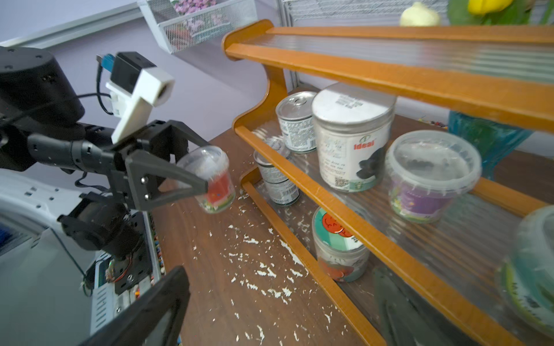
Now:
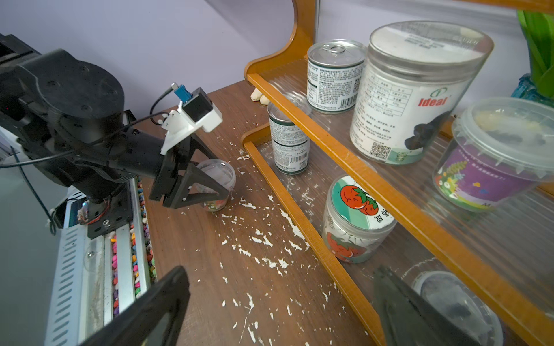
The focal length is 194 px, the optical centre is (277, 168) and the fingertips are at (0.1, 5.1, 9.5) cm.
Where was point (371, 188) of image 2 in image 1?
[336, 216]
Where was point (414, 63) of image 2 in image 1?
[339, 123]
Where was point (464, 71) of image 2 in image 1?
[379, 122]
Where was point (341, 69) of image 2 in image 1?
[302, 120]
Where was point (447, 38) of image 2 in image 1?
[365, 97]
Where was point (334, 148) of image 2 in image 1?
[306, 185]
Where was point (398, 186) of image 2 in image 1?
[360, 210]
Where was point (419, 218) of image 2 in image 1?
[376, 236]
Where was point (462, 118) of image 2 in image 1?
[389, 153]
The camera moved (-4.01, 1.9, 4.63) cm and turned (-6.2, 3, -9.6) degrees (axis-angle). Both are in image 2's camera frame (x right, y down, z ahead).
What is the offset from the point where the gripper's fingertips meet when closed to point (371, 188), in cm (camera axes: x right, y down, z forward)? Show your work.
In image 1: (336, 216)
Lens distortion: small
Corrected for the turn = (336, 216) rotated by (6.2, -3, 9.6) degrees = (317, 202)
Disparity in x = 317 - 371 = -54 px
Pixels from centre = 317 - 277 = 40 px
Depth = (focal length * move right - pixels from centre * move ahead) / disparity = (194 * (-4.01) - 40 * 4.63) / (-54) = (-777.94 - 185.2) / (-54) = -963.14 / (-54) = 17.8 cm
Right of the camera ≈ 8.5 cm
Down from the camera ≈ 1.7 cm
From the fingertips = (right, down, depth) - fingertips = (8.5, 1.7, 17.8) - (0.1, 5.1, 9.5) = (8.4, -3.4, 8.3) cm
Between the fingers? no
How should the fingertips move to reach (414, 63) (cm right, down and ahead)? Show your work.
In image 1: (339, 123)
Lens distortion: small
Corrected for the turn = (339, 123) rotated by (6.2, -3, 9.6) degrees = (338, 112)
Disparity in x = 338 - 414 = -76 px
Pixels from centre = 338 - 277 = 61 px
Depth = (focal length * move right - pixels from centre * move ahead) / disparity = (194 * (-4.01) - 61 * 4.63) / (-76) = (-777.94 - 282.43) / (-76) = -1060.37 / (-76) = 14.0 cm
Right of the camera ≈ 9.9 cm
Down from the camera ≈ -7.2 cm
From the fingertips = (right, down, depth) - fingertips = (9.9, -7.2, 14.0) - (0.1, 5.1, 9.5) = (9.8, -12.3, 4.5) cm
Between the fingers? no
